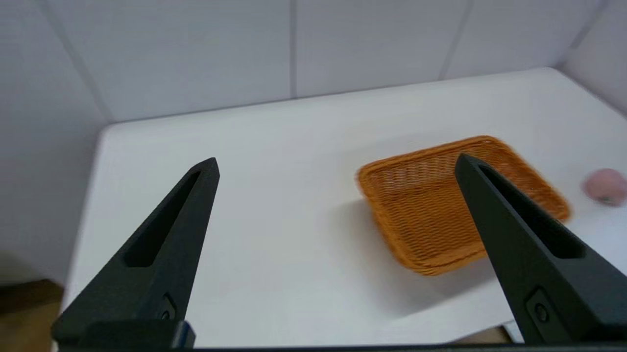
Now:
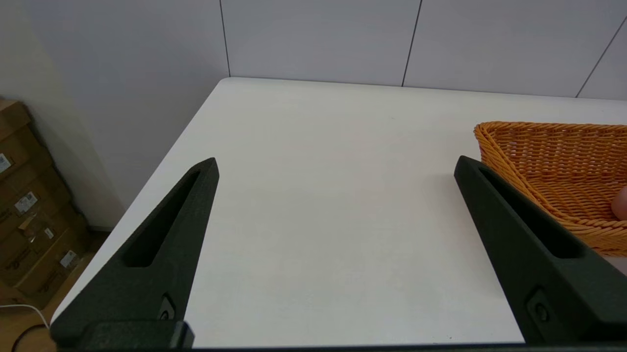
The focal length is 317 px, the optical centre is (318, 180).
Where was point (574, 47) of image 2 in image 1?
[435, 44]
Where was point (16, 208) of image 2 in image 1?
out of view
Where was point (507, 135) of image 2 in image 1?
[385, 169]
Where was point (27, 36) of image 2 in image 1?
out of view
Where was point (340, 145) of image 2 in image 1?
[247, 195]
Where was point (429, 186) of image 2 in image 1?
[330, 221]
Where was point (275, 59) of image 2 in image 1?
[161, 102]
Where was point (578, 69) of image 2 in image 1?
[441, 60]
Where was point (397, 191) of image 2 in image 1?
[304, 235]
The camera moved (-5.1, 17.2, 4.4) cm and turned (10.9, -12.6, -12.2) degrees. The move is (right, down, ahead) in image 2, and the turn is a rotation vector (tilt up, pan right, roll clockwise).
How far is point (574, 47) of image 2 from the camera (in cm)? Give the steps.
In image 1: (435, 44)
Lens distortion: small
Without the rotation = (435, 44) rotated by (-10.9, 12.6, 12.2) degrees = (535, 135)
Shift in y = 135 - 47 = 88 px
Pixels from centre = 135 - 180 = -45 px
Depth = (focal length * move down - pixels from centre * move ahead) / shift = (317 * 17.2 - (-45) * 4.4) / 88 = (5452.4 - (-198)) / 88 = 5650.4 / 88 = 64.2 cm
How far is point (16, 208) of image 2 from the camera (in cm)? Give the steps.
In image 1: out of view, so can't triangulate
Depth ≈ 77.0 cm
